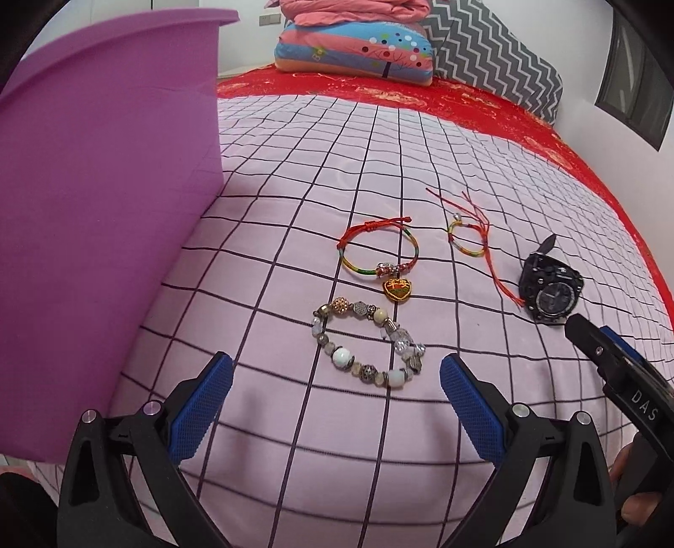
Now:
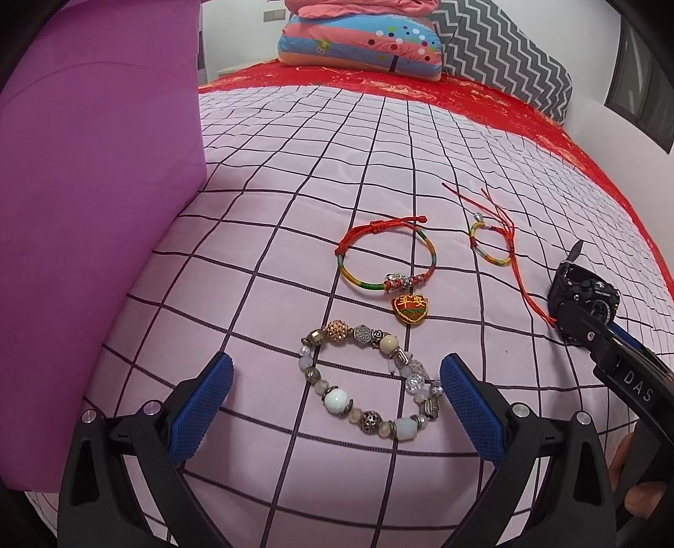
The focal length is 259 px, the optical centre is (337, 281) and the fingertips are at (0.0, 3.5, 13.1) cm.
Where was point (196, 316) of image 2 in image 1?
[228, 297]
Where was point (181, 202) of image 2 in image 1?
[203, 205]
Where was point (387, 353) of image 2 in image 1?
[379, 322]
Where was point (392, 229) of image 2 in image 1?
[382, 227]
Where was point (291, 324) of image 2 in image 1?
[304, 301]
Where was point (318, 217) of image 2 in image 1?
[322, 219]
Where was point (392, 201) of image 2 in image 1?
[383, 204]
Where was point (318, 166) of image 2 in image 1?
[320, 174]
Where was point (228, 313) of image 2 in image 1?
[253, 294]
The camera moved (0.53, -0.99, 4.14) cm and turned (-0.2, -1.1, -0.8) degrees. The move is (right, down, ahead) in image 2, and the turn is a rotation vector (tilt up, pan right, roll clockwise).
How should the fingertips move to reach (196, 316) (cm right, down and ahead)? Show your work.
In image 1: (228, 297)
Lens distortion: too large to triangulate
Estimated depth ≈ 12.9 cm
Right of the camera ≈ -7.9 cm
Down from the camera ≈ 2.0 cm
Offset = (right, down, depth) − fingertips = (-7.9, 2.0, 12.9) − (0.0, 3.5, 13.1) = (-7.9, -1.5, -0.2) cm
Between the fingers? no
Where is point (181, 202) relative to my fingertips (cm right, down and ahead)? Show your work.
In image 1: (203, 205)
Lens distortion: too large to triangulate
Estimated depth ≈ 17.5 cm
Right of the camera ≈ -12.6 cm
Down from the camera ≈ -6.5 cm
Offset = (right, down, depth) − fingertips = (-12.6, -6.5, 17.5) − (0.0, 3.5, 13.1) = (-12.6, -10.0, 4.4) cm
Between the fingers? no
